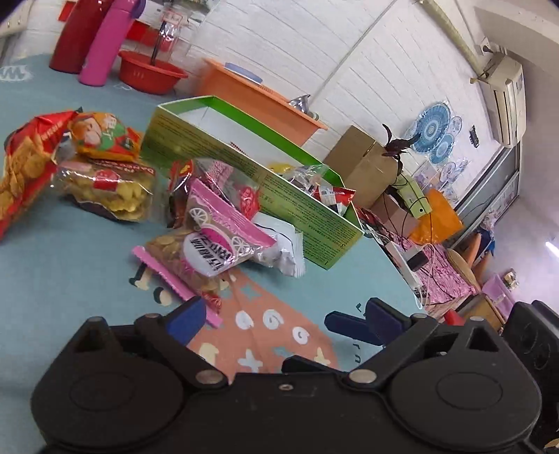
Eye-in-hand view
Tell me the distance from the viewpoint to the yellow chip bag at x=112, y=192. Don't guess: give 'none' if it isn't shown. Approximately 163 mm.
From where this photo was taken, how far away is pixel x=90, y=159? Approximately 157 mm.
